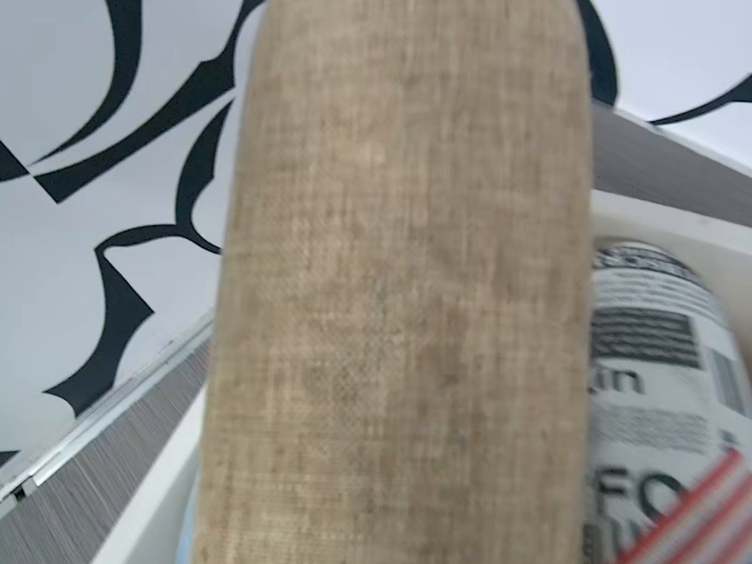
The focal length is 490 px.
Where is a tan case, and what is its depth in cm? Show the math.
Position in the image: (391, 324)
Edge pixels: (213, 342), (587, 365)
Span in pixels = √((587 - 213)² + (365 - 342)²) = 375 px
Actual span ≈ 5.4 cm
Distance = focal length · actual span / span in pixels = 490 · 5.4 / 375 = 7.1 cm
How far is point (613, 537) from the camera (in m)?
0.150
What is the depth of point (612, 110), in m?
0.511
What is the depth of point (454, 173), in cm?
6.7
